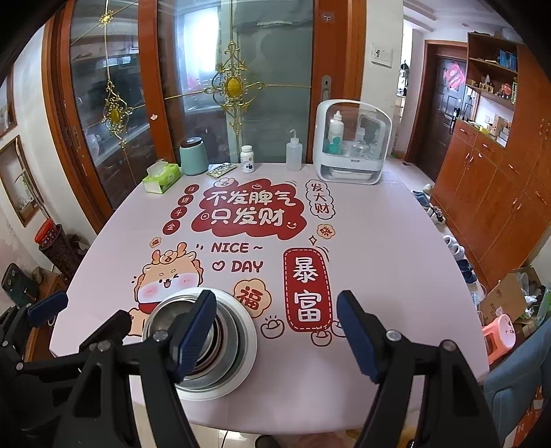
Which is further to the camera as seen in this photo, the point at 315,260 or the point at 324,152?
the point at 324,152

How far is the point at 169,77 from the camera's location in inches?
23.24

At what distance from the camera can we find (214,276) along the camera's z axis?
0.45 metres

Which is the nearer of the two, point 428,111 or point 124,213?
point 124,213

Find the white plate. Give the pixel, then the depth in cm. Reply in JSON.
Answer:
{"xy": [246, 331], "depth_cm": 34.3}

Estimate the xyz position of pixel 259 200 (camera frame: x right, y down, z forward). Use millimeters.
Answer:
(-53, -117, 650)

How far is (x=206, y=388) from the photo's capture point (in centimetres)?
26.2

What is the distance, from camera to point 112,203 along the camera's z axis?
1.06 metres

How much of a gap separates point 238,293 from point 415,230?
1.812ft

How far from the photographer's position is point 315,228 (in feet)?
1.83

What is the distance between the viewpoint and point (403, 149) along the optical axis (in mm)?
2763

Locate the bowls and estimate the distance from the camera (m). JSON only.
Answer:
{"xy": [165, 310], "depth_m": 0.290}

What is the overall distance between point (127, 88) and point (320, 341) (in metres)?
1.19

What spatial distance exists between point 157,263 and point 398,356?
0.53m

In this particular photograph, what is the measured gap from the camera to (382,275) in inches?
17.54

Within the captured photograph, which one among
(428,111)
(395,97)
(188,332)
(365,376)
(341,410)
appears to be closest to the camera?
(188,332)

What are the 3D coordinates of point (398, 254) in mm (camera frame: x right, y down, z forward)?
(323, 46, 489)

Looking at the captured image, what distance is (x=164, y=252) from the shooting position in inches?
19.41

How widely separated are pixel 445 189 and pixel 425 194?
380 mm
